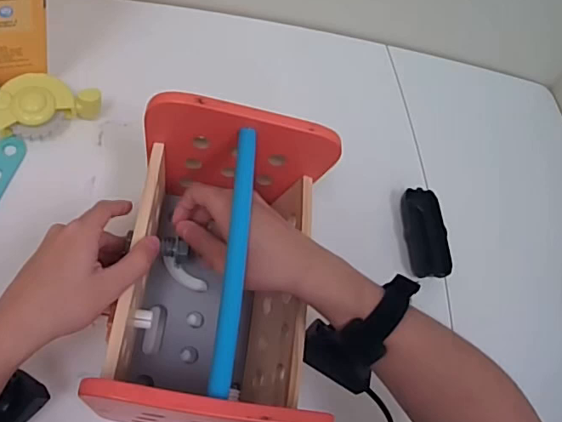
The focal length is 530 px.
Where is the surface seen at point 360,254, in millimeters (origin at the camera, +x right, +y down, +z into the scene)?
(94, 51, 608)

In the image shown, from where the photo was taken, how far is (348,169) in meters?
0.662

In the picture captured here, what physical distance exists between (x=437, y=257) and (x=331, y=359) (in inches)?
10.35

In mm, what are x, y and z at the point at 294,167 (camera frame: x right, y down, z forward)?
(13, -39, 479)

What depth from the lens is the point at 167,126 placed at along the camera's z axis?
0.444m

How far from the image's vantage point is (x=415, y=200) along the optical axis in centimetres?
64.4

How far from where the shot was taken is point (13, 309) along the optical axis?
320 millimetres

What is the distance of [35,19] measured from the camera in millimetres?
466

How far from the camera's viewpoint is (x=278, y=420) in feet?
1.056

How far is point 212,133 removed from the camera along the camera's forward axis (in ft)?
1.452

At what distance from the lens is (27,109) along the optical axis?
50.1cm

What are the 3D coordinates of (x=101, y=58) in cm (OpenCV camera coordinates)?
(-21.5, -18.6, 59.2)

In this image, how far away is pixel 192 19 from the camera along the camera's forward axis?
0.629 m
